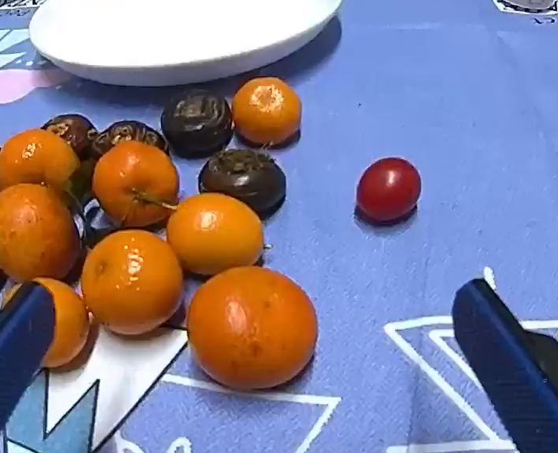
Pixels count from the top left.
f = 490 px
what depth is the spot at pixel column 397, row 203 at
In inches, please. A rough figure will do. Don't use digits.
Eight inches
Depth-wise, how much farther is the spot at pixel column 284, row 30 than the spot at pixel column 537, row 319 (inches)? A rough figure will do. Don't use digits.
Seven inches
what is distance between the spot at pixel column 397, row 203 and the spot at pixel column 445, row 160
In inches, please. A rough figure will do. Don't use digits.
Two inches
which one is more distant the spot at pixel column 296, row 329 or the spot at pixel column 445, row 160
The spot at pixel column 445, row 160
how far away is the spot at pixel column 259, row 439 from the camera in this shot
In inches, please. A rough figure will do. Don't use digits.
Six inches
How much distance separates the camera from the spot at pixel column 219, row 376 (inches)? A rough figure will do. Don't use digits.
Six inches
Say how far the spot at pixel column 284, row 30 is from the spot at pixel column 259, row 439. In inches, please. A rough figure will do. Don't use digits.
Twelve inches
